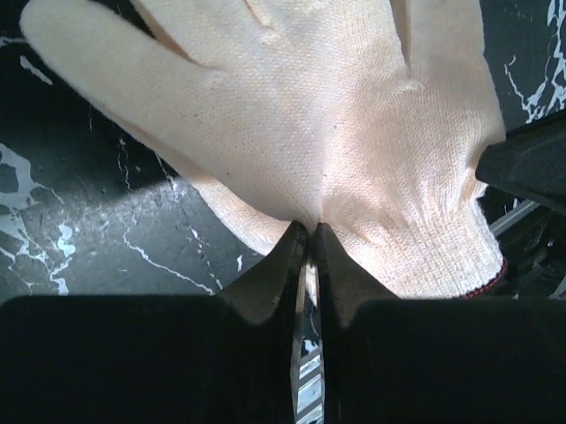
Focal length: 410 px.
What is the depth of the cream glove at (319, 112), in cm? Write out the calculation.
True span ≈ 13.8 cm
Edges: (103, 112), (499, 112)
Span in the image = 499 - 103 = 396 px
Depth = focal length · true span / span in the image = 410 · 13.8 / 396 = 14.3 cm
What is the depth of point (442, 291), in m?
0.172
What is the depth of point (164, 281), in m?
0.178
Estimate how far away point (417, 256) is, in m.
0.167
